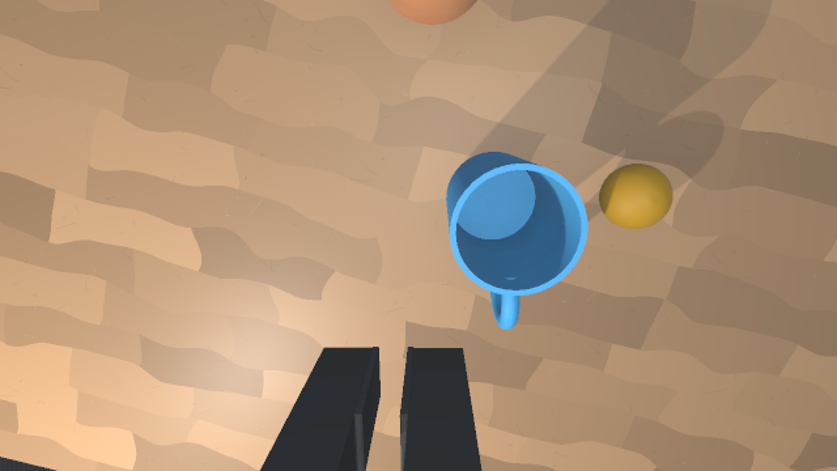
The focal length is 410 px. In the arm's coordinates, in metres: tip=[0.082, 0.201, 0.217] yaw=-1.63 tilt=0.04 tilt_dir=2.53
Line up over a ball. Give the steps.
Ball: pixel (636, 196)
Going straight down, the gripper lands at: (422, 216)
Gap right in the picture: about 0.131 m
Gap up in the picture: about 0.020 m
Picture right, in the arm's axes = (cos(yaw), sin(yaw)) = (cos(-1.63), sin(-1.63)) = (-0.059, -0.998)
Picture up, in the arm's axes = (-sin(yaw), cos(yaw)) = (0.998, -0.059)
Move = gap right * picture right + gap up * picture up = 0.131 * (-0.059, -0.998) + 0.020 * (0.998, -0.059) = (0.012, -0.132) m
Target = tip + move = (0.082, 0.201) + (0.012, -0.132) = (0.094, 0.069) m
Distance to move = sqrt(0.012^2 + (-0.132)^2) = 0.133 m
Lined up before moving (within 0.02 m)? 0.133 >= 0.02, so no
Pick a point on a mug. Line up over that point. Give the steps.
Mug: pixel (513, 228)
Going straight down, the gripper lands at: (422, 216)
Gap right in the picture: about 0.065 m
Gap up in the picture: about -0.008 m
Picture right, in the arm's axes = (cos(yaw), sin(yaw)) = (cos(-1.63), sin(-1.63)) = (-0.059, -0.998)
Picture up, in the arm's axes = (-sin(yaw), cos(yaw)) = (0.998, -0.059)
Move = gap right * picture right + gap up * picture up = 0.065 * (-0.059, -0.998) + (-0.008) * (0.998, -0.059) = (-0.012, -0.064) m
Target = tip + move = (0.082, 0.201) + (-0.012, -0.064) = (0.070, 0.137) m
Distance to move = sqrt((-0.012)^2 + (-0.064)^2) = 0.065 m
Lined up before moving (within 0.02 m)? 0.065 >= 0.02, so no
